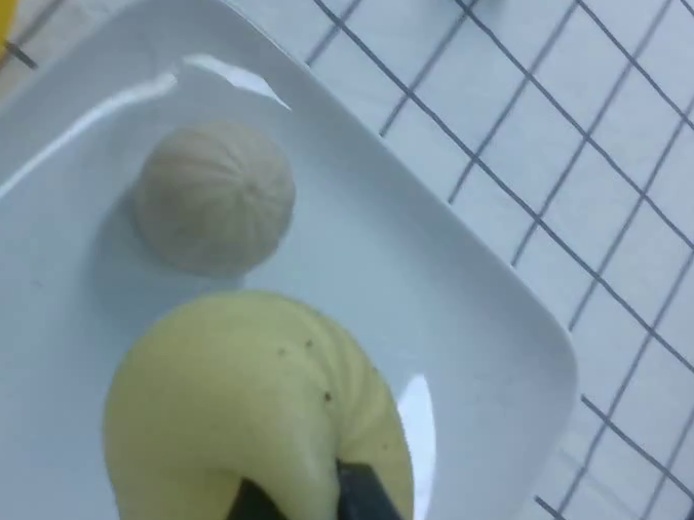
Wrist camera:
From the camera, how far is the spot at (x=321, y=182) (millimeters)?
Approx. 331mm.
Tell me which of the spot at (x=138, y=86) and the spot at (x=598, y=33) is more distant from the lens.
The spot at (x=598, y=33).
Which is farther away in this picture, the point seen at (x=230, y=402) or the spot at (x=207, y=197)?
The spot at (x=207, y=197).
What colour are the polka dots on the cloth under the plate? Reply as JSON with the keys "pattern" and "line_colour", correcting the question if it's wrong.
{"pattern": "grid of crossing lines, not polka dots", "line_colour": "dark grey"}
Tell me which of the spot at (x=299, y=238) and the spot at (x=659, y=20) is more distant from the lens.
The spot at (x=659, y=20).
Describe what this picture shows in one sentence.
A gripper is at a soft, yellow, bun-like item beside a smaller, cream-coloured, pleated round item on a pale plate, which sits on a white cloth with a dark grid pattern.
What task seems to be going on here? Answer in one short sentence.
The gripper seems to be picking up or putting down a soft yellow item on the plate.
